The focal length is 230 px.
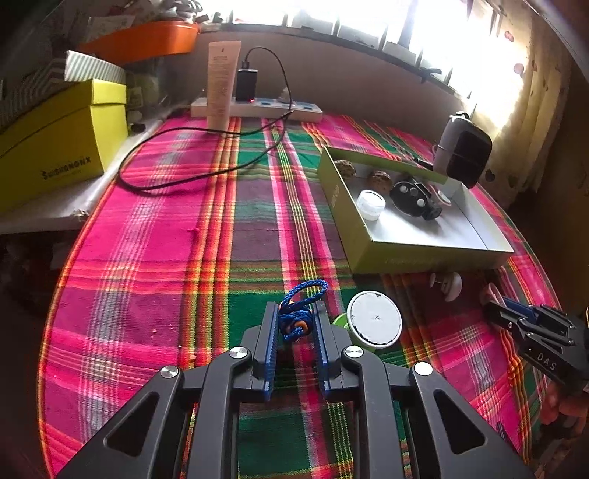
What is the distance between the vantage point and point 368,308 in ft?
0.37

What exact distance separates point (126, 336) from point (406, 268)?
0.21 m

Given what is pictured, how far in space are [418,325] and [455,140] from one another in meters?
0.34

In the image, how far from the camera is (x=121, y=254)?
13.8 centimetres

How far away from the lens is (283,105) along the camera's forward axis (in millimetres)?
374

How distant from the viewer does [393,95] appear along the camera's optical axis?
513mm

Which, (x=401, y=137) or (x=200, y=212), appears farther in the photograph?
(x=401, y=137)

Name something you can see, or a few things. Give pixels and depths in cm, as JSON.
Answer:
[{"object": "white-topped green spool", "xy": [373, 325], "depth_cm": 10.8}]

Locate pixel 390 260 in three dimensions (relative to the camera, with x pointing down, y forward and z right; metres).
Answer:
(0.007, 0.156, 0.070)

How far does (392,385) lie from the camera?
0.06m

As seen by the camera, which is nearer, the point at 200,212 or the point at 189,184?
the point at 200,212

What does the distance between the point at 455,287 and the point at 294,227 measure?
0.15 meters

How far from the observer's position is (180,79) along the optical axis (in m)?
0.40

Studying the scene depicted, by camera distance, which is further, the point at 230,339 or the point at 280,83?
the point at 280,83

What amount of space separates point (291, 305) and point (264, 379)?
5.0 centimetres

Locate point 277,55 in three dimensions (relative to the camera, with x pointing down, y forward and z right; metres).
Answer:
(-0.494, 0.415, -0.042)

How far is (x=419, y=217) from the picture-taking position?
0.778 feet

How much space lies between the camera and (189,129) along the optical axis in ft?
0.92
